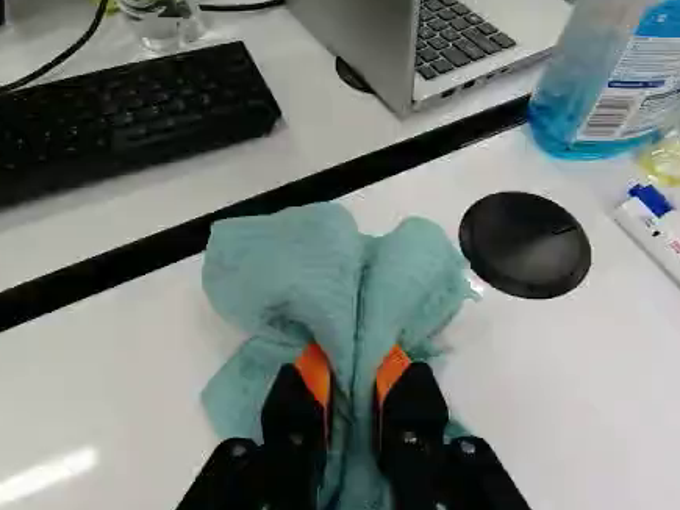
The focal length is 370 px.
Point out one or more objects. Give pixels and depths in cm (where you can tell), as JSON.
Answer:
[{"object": "keyboard", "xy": [57, 135], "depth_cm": 28.6}, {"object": "round black cable cover", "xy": [524, 244]}, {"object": "green towel", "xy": [294, 272]}, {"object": "spray bottle", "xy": [643, 43], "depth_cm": 21.9}]

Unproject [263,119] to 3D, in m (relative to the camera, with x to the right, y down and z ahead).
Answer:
(-0.059, -0.104, 0.302)

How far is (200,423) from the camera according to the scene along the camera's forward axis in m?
0.204

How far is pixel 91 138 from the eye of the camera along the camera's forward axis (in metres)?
0.283

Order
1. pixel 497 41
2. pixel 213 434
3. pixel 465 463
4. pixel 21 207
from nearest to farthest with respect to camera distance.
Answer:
1. pixel 465 463
2. pixel 213 434
3. pixel 21 207
4. pixel 497 41

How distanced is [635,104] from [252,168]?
0.274 metres

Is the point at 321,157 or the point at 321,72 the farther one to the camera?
the point at 321,72

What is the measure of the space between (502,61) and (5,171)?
393 mm

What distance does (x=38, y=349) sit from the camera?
0.233 m

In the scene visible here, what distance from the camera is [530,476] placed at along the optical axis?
181mm

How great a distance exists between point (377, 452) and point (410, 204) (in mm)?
197

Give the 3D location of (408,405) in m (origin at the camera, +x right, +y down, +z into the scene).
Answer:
(0.023, 0.050, 0.119)

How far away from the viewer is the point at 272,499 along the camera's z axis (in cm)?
10.0

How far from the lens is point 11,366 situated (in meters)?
0.227

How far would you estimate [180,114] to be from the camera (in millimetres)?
294

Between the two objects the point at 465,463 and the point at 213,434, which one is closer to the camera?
the point at 465,463

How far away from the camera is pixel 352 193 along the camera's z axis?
291 mm

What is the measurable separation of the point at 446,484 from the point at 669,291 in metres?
0.227
